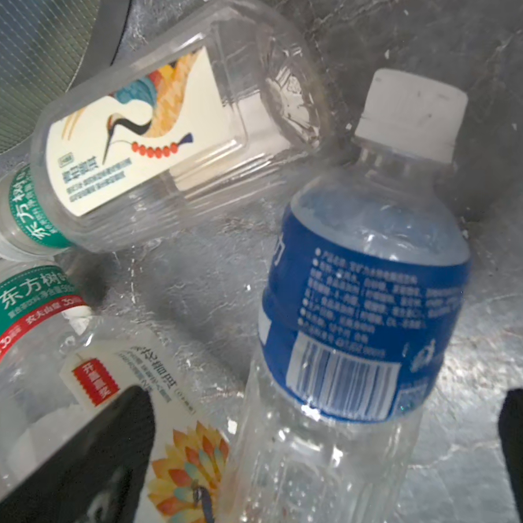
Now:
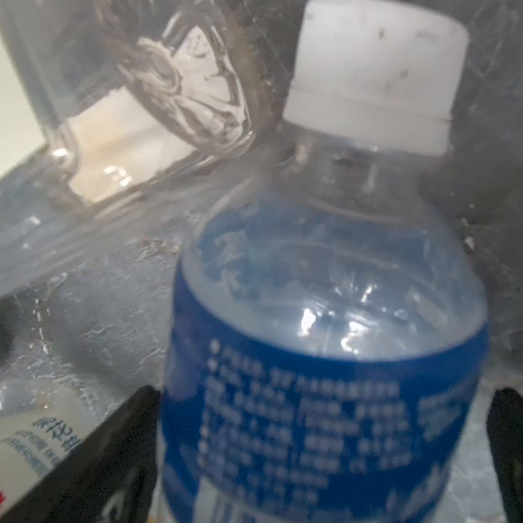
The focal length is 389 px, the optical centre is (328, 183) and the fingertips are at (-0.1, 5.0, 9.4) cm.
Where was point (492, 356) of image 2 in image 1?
[477, 316]
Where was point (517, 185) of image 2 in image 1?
[499, 196]
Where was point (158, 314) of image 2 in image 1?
[230, 276]
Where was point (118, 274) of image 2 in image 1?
[202, 243]
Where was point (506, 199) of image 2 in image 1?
[491, 205]
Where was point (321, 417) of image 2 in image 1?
[374, 291]
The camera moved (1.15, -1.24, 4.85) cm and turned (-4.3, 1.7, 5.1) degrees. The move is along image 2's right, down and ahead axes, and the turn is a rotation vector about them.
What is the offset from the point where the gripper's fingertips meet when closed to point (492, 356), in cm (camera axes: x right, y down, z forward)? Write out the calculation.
Same point in image 1: (477, 316)
Lens distortion: small
Corrected for the turn = (477, 316) rotated by (4.3, -1.7, -5.1) degrees = (471, 270)
Parallax in y = 270 - 356 = -86 px
Pixels from centre = 270 - 183 = 87 px
Depth = (focal length · move down - pixels from centre · move ahead) / parallax = (389 · (-1.24) - 87 · 4.85) / (-86) = (-482.36 - 421.95) / (-86) = -904.31 / (-86) = 10.5 cm
Right of the camera ≈ 4.5 cm
Down from the camera ≈ 4.4 cm
Offset = (right, down, depth) - fingertips = (4.5, 4.4, 10.5) - (-0.1, 5.0, 9.4) = (4.6, -0.6, 1.1) cm
Would the fingertips close on that exact spot? maybe
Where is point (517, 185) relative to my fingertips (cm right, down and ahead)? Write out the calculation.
Same point in image 1: (499, 196)
Lens distortion: small
Corrected for the turn = (499, 196) rotated by (4.3, -1.7, -5.1) degrees = (485, 152)
Parallax in y = 152 - 185 = -33 px
Pixels from centre = 152 - 183 = -31 px
Depth = (focal length · move down - pixels from centre · move ahead) / parallax = (389 · (-1.24) - (-31) · 4.85) / (-33) = (-482.36 - (-150.35)) / (-33) = -332.01 / (-33) = 10.1 cm
Right of the camera = (x - centre x) · depth / focal length = (517 - 328) · 10.1 / 389 = 4.9 cm
Down from the camera = (y - centre y) · depth / focal length = (185 - 183) · 10.1 / 389 = 0.1 cm
Offset = (right, down, depth) - fingertips = (4.9, 0.1, 10.1) - (-0.1, 5.0, 9.4) = (5.0, -4.9, 0.7) cm
Would the fingertips close on that exact spot? no
